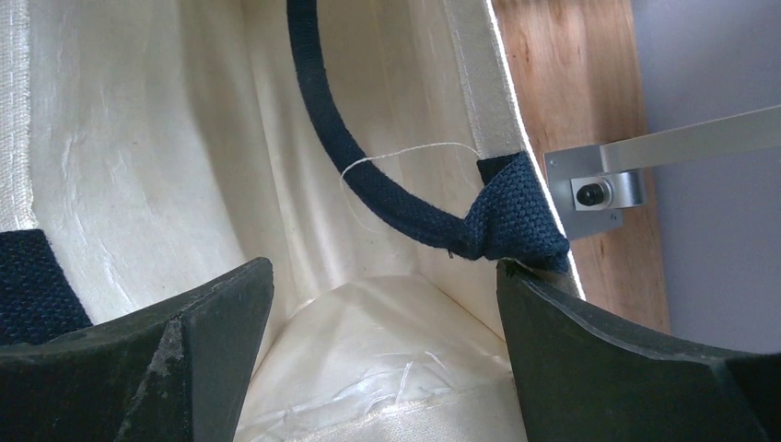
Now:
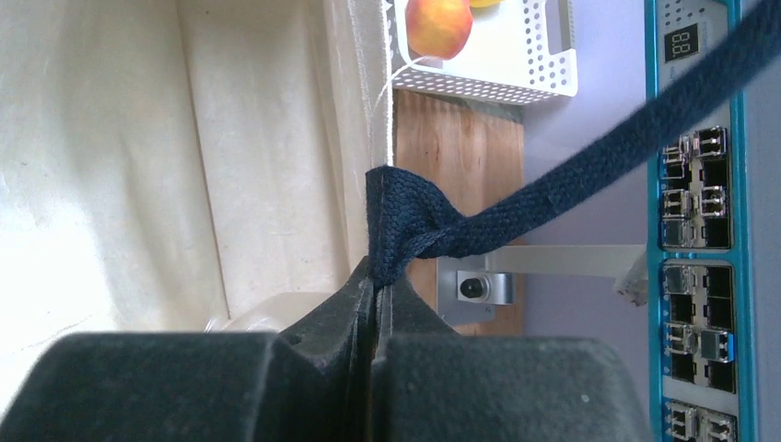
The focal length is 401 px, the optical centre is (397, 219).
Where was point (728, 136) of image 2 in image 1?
out of view
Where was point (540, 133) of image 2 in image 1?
[652, 1]
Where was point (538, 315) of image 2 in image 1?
[677, 214]
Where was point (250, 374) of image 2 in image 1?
on the gripper
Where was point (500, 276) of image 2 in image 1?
[623, 176]
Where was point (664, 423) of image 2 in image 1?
out of view
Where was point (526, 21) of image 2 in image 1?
out of view
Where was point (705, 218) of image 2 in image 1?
out of view
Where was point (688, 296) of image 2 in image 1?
out of view
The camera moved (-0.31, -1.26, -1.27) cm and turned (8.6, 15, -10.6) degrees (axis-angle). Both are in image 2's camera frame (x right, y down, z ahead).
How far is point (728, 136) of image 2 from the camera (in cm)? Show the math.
In image 1: out of view, so can't triangulate
Depth by eye ≈ 18.9 cm
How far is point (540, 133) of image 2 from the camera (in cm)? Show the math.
In image 1: (652, 1)
Lens distortion: small
Without the rotation = (652, 1) rotated by (-8.6, -15, 10.6) degrees = (538, 126)
Parallax in y = 126 − 133 = -7 px, too small to triangulate
Depth by eye ≈ 56.6 cm
